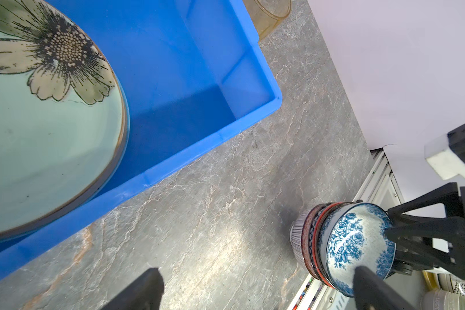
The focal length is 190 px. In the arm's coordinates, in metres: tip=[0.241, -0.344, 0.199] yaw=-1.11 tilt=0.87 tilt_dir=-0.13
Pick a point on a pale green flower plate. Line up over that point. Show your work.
Pale green flower plate: at (52, 111)
Where the gripper would land: (171, 242)
Error right in the picture ≈ -0.118 m
Error up in the picture ≈ 0.115 m
Picture right, in the arm's axes = (cos(yaw), sin(yaw)) = (cos(-1.11), sin(-1.11)) = (0.445, -0.896)
Picture up, in the arm's axes = (-sin(yaw), cos(yaw)) = (0.896, 0.445)
Move = error right * picture right + error up * picture up = -0.118 * (0.445, -0.896) + 0.115 * (0.896, 0.445) = (0.051, 0.157) m
Goal = tip + move = (0.241, -0.344) + (0.051, 0.157) = (0.292, -0.187) m
Distance to move = sqrt(0.051^2 + 0.157^2) = 0.165 m
Lined up before moving (within 0.02 m)? 0.165 >= 0.02, so no
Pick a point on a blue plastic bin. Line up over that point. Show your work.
Blue plastic bin: at (182, 52)
Where the gripper would land: (171, 242)
Error right in the picture ≈ -0.009 m, ignoring height (the point only appears right of the landing spot because of the viewpoint)
Error up in the picture ≈ 0.245 m
Picture right, in the arm's axes = (cos(yaw), sin(yaw)) = (cos(-1.11), sin(-1.11)) = (0.445, -0.896)
Picture up, in the arm's axes = (-sin(yaw), cos(yaw)) = (0.896, 0.445)
Move = error right * picture right + error up * picture up = -0.009 * (0.445, -0.896) + 0.245 * (0.896, 0.445) = (0.216, 0.117) m
Goal = tip + move = (0.241, -0.344) + (0.216, 0.117) = (0.457, -0.227) m
Distance to move = sqrt(0.216^2 + 0.117^2) = 0.246 m
Lined up before moving (within 0.02 m)? 0.246 >= 0.02, so no
